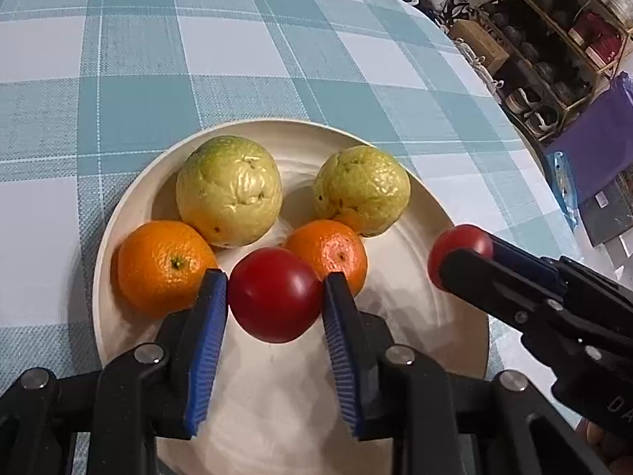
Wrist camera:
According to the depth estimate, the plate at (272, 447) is 13 cm from the camera.
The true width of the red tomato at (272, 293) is 3 cm.
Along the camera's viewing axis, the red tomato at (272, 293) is 11 cm out.
